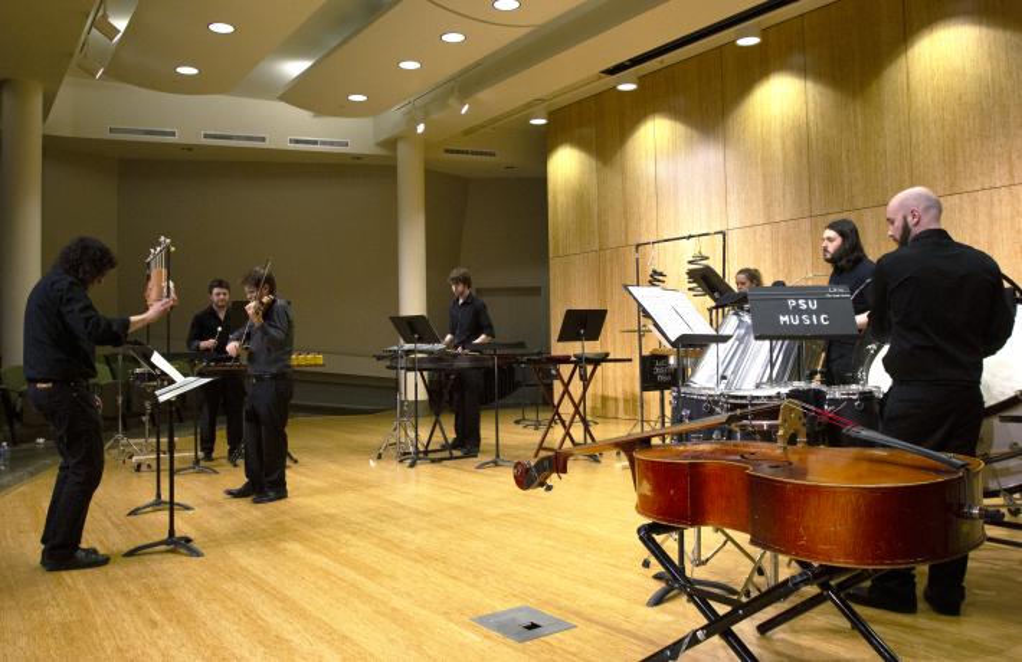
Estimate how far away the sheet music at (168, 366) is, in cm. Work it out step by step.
Opposite edges: (151, 354), (182, 381)
Physical size: about 20.3 cm
Size in the image = sqrt((182 - 151)^2 + (381 - 354)^2) = 41 px
Focal length: about 810 px
Distance = focal length * physical size / size in the image = 810 * 20.3 / 41 = 401.0 cm
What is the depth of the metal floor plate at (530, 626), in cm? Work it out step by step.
Opposite edges: (473, 619), (574, 627)
Physical size: about 35.0 cm
Size in the image = sqrt((574 - 473)^2 + (627 - 619)^2) = 101 px
Distance = focal length * physical size / size in the image = 810 * 35.0 / 101 = 280.7 cm
